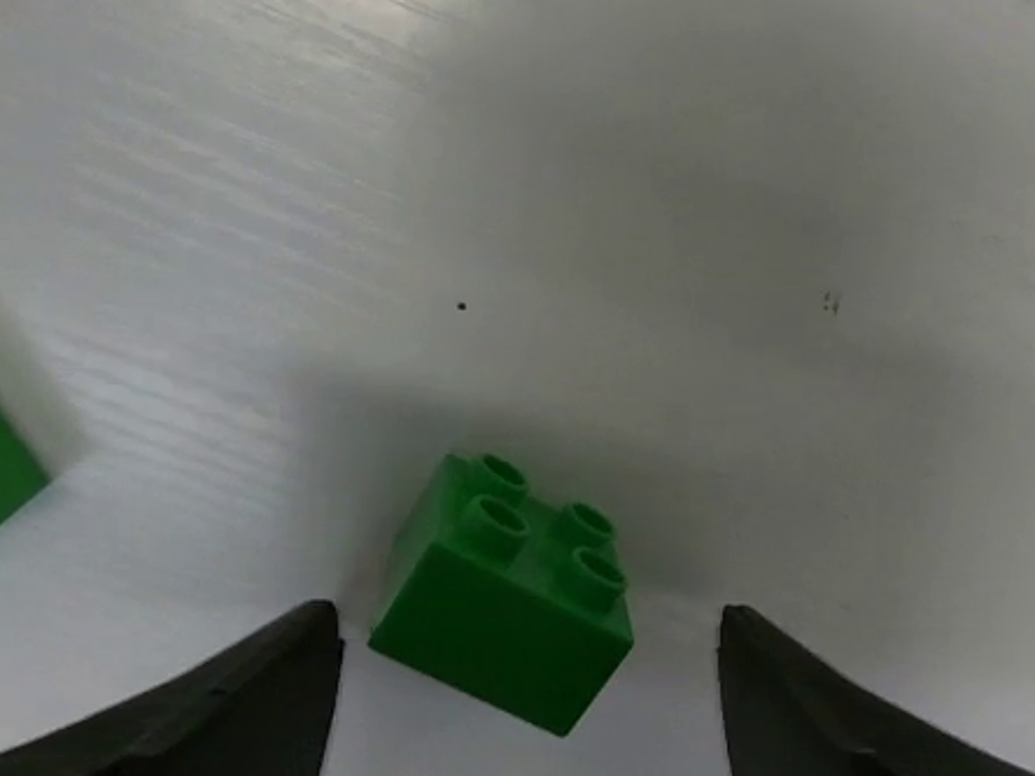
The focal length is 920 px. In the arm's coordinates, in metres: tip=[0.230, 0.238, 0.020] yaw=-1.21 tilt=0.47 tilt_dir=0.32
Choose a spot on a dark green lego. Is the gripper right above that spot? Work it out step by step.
Dark green lego: pixel (507, 609)
Spot straight below the gripper: (525, 625)
Offset right in the picture ≈ -0.002 m
Offset up in the picture ≈ 0.015 m
Picture right, in the arm's axes = (cos(yaw), sin(yaw)) = (cos(-1.21), sin(-1.21)) = (0.353, -0.936)
Picture up, in the arm's axes = (-sin(yaw), cos(yaw)) = (0.936, 0.353)
Move = offset right · picture right + offset up · picture up = -0.002 · (0.353, -0.936) + 0.015 · (0.936, 0.353) = (0.013, 0.007) m
Goal = tip + move = (0.230, 0.238) + (0.013, 0.007) = (0.243, 0.245) m
Distance to move = √(0.013² + 0.007²) = 0.015 m
Lined up (within 0.02 m)? 0.015 < 0.02, so yes
